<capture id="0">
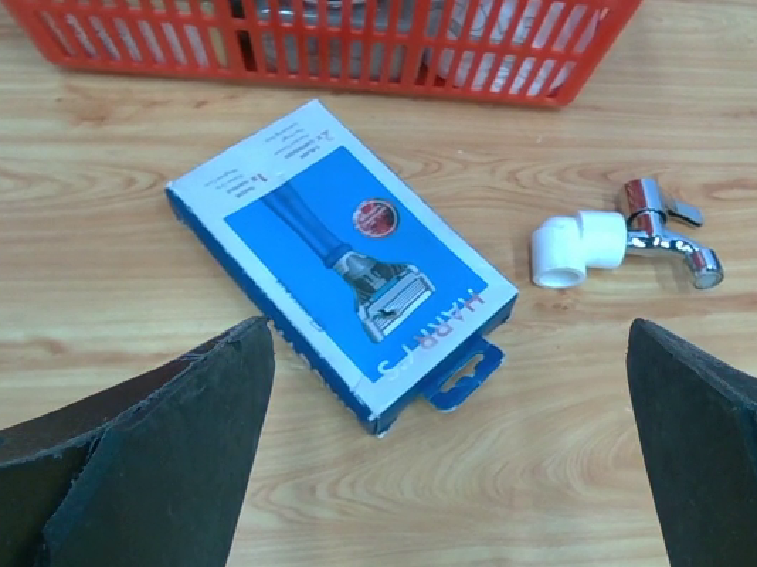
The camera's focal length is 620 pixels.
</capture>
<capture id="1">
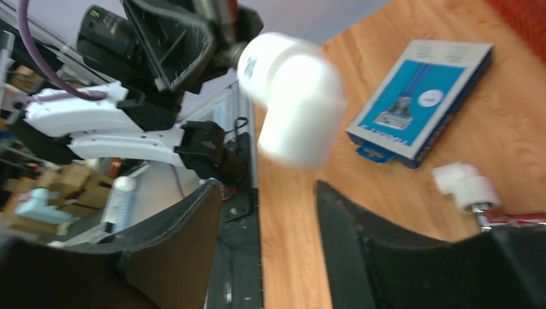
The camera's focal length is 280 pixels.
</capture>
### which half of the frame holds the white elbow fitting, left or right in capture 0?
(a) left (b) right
b

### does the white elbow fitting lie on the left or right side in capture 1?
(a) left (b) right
b

